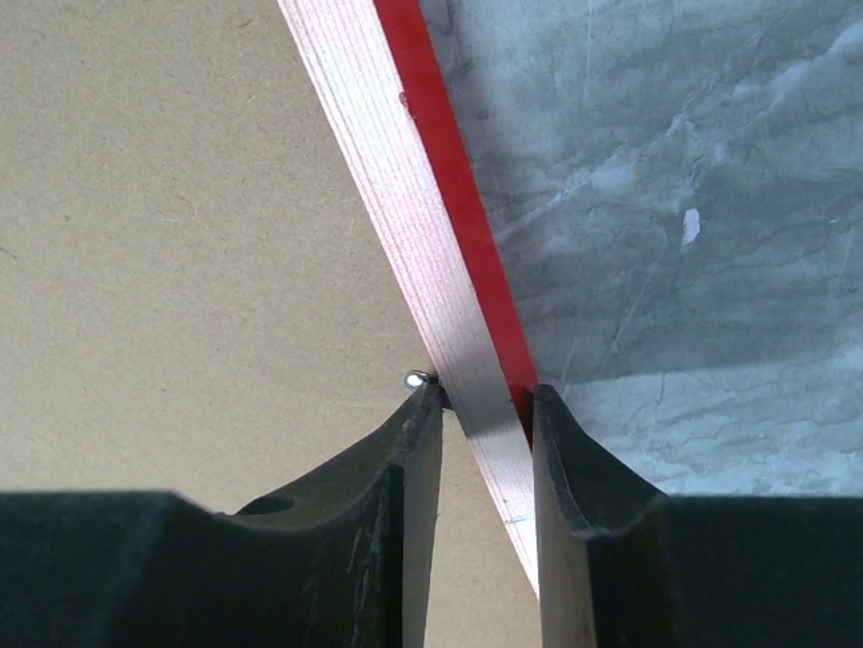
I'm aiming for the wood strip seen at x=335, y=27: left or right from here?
left
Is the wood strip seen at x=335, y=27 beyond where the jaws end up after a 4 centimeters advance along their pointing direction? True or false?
False
